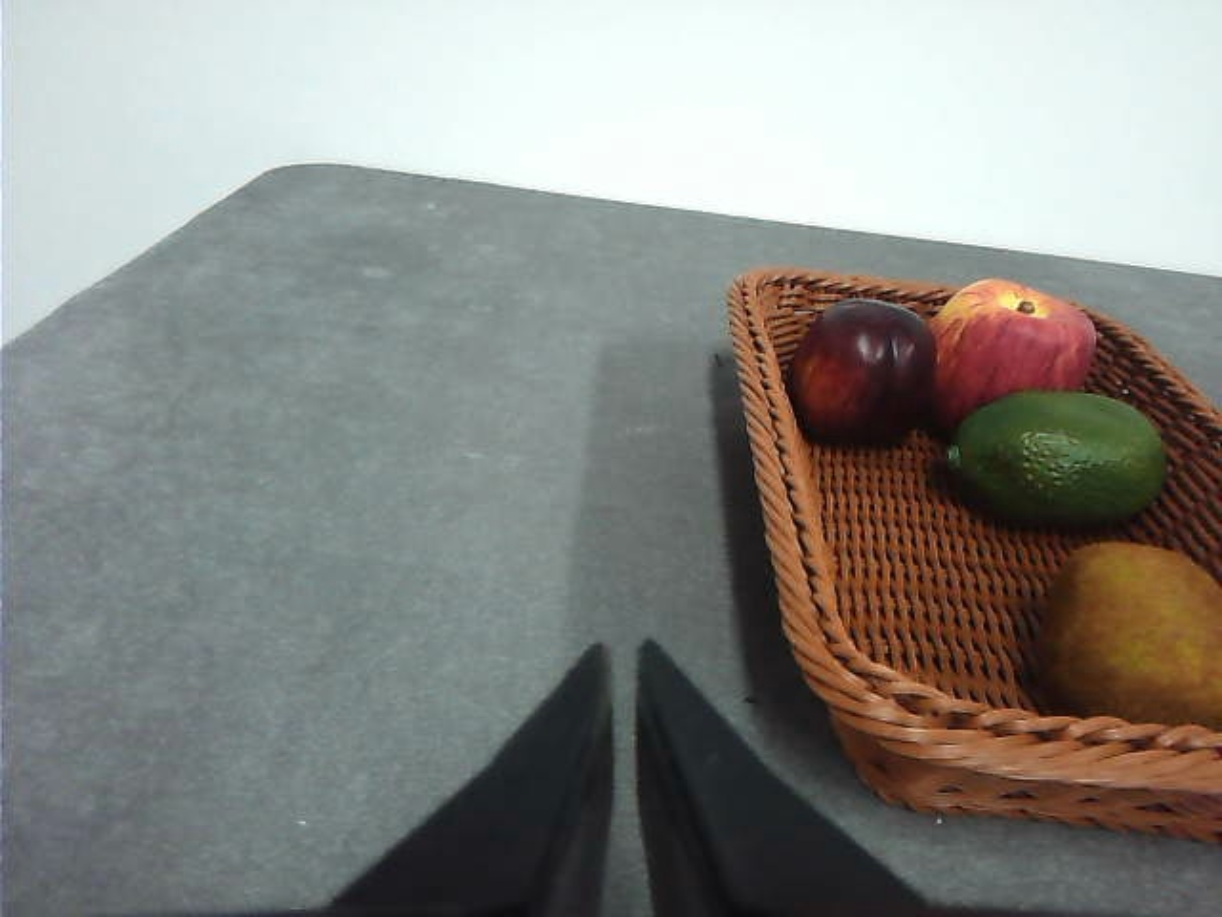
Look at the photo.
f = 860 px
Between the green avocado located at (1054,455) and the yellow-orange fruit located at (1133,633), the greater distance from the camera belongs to the green avocado.
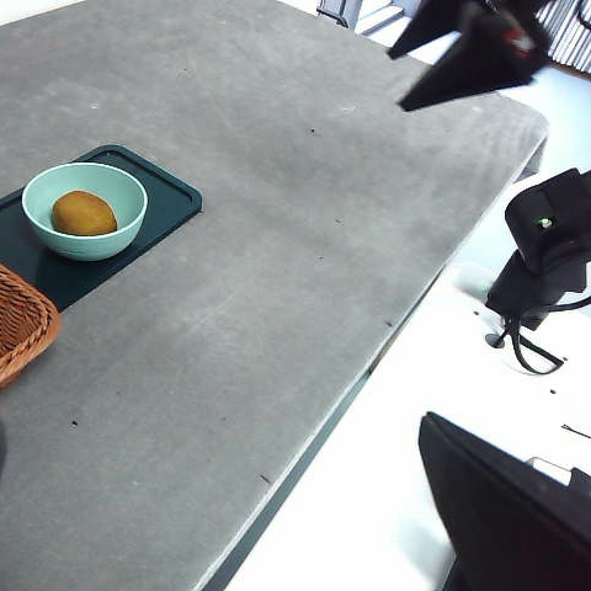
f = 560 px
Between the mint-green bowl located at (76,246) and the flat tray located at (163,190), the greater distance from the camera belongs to the flat tray.
